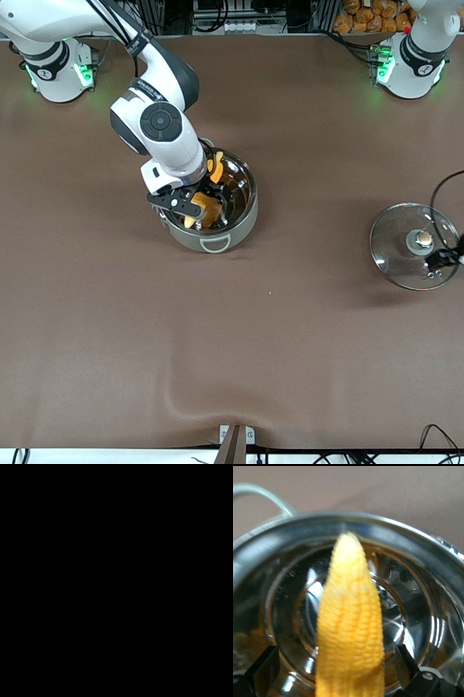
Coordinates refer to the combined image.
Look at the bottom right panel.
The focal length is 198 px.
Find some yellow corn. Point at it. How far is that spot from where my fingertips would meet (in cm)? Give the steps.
Where the fingertips would meet: pixel (338, 647), depth ≈ 16.4 cm
Yellow corn: pixel (350, 605), depth ≈ 12.1 cm
Forward = object depth - fingertip depth = 12.1 - 16.4 = -4.3 cm
Right of the fingertips ≈ 1.0 cm
Down from the fingertips ≈ -4.1 cm
Distance = √(forward² + right² + down²) = √((-4.3)² + 1.0² + (-4.1)²) = 6.0 cm
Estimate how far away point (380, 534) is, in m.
0.117
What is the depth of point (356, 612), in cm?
12.3
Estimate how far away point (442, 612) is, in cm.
16.4
